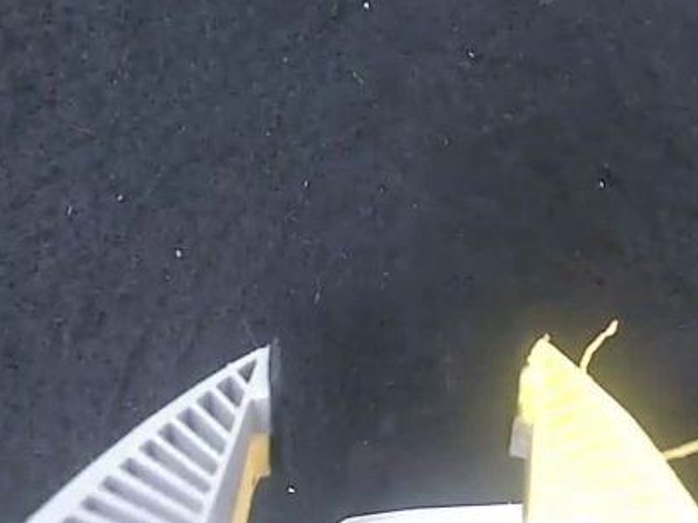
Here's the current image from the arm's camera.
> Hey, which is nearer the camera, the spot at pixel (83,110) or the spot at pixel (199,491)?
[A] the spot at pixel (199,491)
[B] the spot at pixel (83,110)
[A]
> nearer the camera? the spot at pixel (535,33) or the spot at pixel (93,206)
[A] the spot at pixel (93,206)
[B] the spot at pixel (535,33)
[A]
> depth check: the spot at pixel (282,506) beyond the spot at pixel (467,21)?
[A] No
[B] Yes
[A]
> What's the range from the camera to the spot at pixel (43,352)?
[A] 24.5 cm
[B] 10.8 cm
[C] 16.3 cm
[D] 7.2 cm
[C]
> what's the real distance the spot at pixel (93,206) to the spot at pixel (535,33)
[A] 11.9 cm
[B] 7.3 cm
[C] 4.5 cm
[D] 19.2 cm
[A]
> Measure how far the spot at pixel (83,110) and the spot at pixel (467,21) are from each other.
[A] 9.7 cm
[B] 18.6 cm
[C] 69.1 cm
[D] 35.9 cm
[A]
